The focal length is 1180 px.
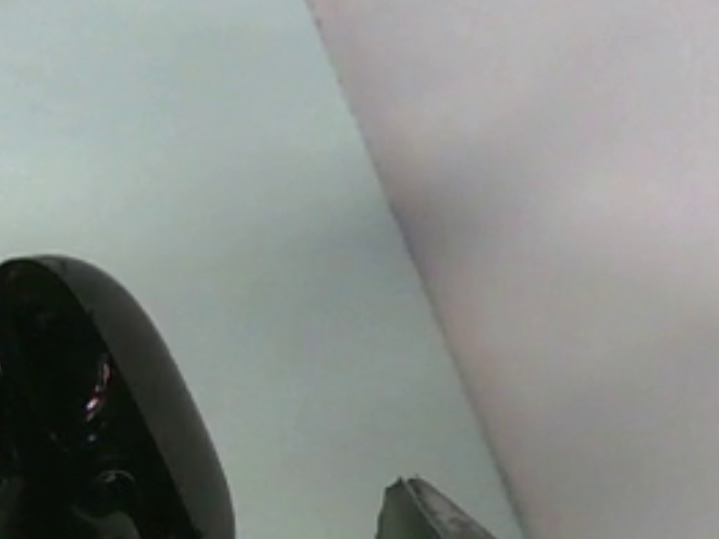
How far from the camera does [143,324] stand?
0.150 m

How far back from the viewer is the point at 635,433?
66.7 cm

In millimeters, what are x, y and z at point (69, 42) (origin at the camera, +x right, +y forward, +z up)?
(-156, 625, 120)

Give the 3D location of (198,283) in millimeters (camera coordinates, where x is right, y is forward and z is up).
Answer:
(-87, 620, -8)

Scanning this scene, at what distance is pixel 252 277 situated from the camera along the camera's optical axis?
647 millimetres

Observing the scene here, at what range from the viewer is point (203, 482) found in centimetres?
14.6

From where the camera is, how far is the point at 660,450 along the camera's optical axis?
658mm

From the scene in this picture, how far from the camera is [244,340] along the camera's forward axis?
0.626 m

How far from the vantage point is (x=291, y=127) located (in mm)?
714

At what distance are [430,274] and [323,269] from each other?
8.6 cm

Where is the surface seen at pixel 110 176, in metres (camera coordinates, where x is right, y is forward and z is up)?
(-0.131, 0.608, 0.048)

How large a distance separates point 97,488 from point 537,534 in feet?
1.993

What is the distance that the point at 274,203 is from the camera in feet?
2.232

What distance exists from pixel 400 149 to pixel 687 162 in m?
0.184

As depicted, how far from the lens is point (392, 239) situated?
0.735 meters

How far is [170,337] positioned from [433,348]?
0.190 metres
